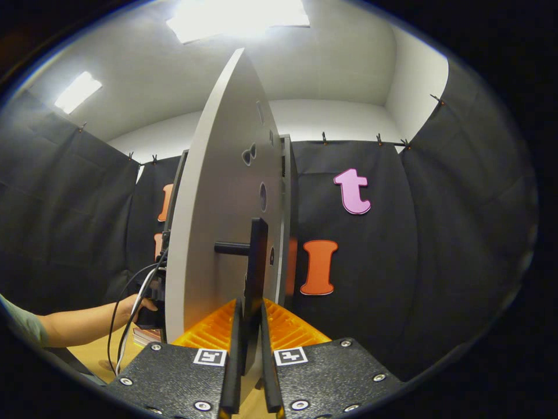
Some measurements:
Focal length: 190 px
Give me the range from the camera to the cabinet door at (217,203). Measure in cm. Depth: 13.6 centimetres.
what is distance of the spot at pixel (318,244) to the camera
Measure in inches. Around 33.6 inches.
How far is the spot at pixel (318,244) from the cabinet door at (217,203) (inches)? Best guess: 30.6 inches.
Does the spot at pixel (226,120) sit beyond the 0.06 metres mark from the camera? yep
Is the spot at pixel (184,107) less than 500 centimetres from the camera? yep
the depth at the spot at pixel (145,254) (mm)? 1009 millimetres from the camera.
